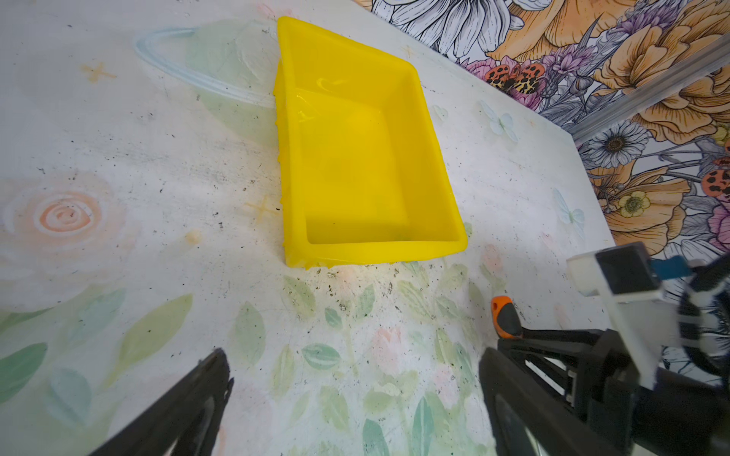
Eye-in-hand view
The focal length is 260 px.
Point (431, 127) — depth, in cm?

31.1

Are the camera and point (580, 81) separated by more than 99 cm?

no

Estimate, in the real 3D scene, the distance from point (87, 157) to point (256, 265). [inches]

6.2

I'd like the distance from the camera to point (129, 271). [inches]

7.7

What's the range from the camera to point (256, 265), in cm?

23.6

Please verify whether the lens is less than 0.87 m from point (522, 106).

yes

